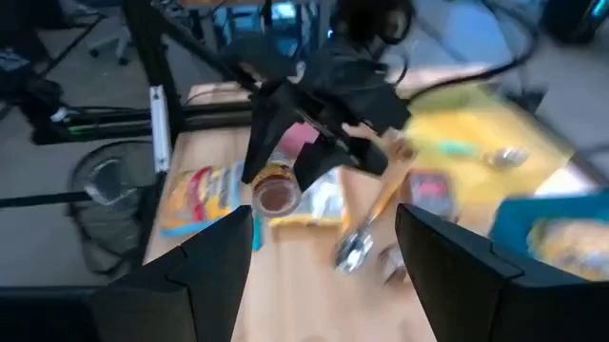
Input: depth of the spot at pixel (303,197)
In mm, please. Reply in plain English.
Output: That's 447 mm.
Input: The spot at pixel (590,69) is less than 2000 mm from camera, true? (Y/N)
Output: N
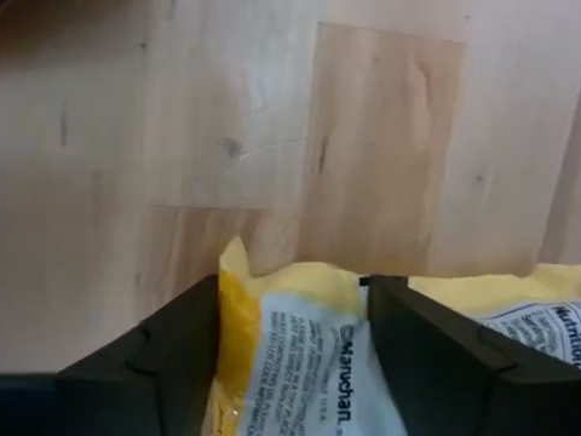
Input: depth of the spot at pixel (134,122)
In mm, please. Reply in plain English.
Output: That's 86 mm.
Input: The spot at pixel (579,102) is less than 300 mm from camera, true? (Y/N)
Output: Y
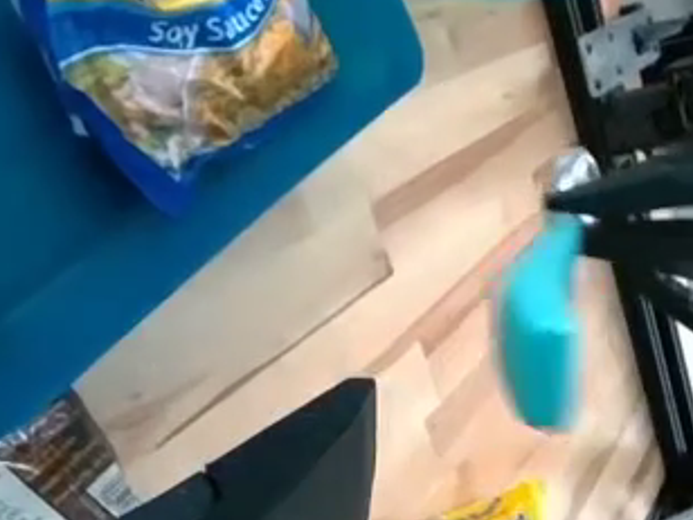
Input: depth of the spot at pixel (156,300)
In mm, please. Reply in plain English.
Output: That's 238 mm.
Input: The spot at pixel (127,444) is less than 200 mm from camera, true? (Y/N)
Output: N
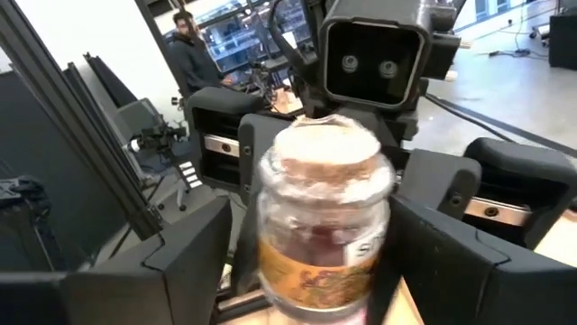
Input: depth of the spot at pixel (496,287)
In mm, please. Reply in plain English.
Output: That's 64 mm.
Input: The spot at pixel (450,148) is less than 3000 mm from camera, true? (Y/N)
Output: Y
